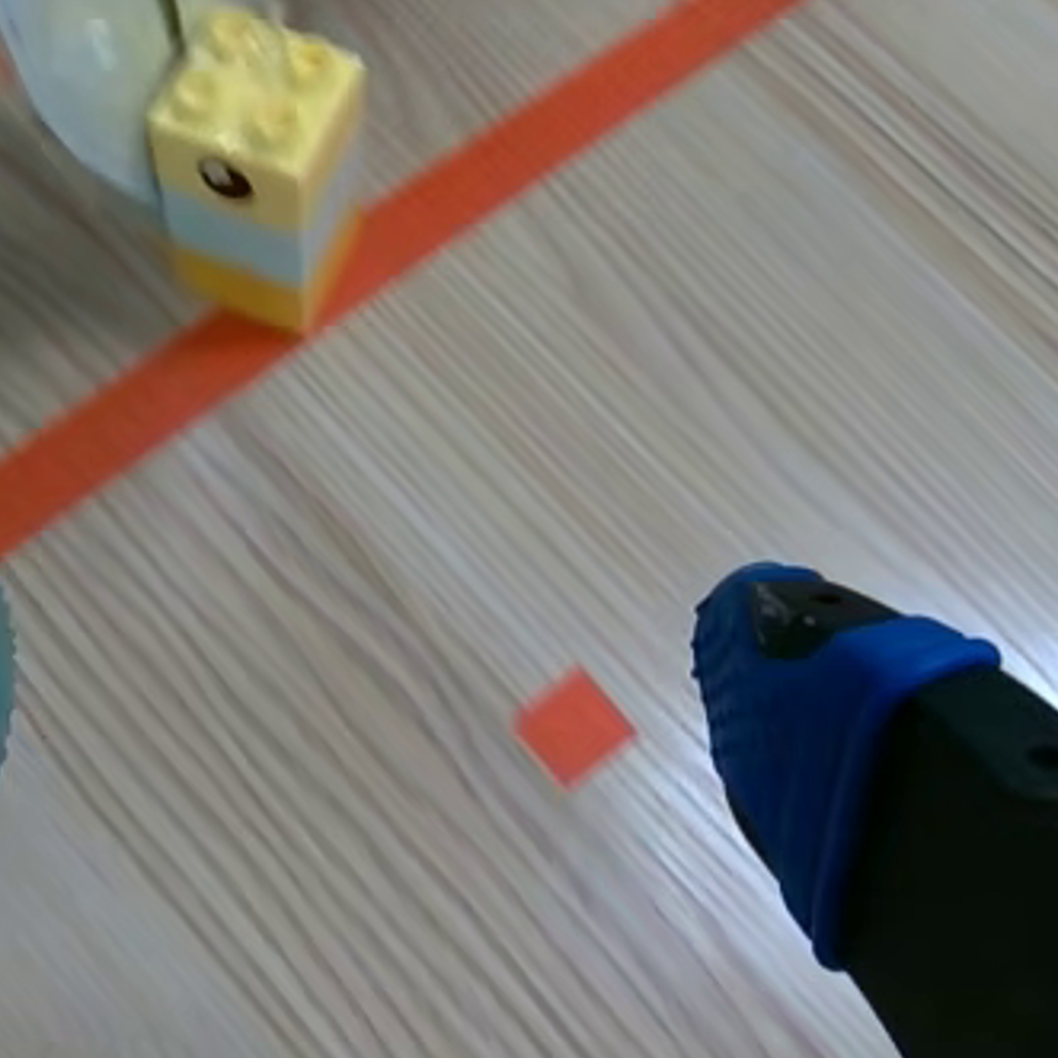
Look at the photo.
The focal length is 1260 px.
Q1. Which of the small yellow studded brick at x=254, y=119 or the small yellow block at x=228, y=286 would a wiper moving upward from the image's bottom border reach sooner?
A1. the small yellow block

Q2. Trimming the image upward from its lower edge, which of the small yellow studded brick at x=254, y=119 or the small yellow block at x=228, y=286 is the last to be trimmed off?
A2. the small yellow studded brick

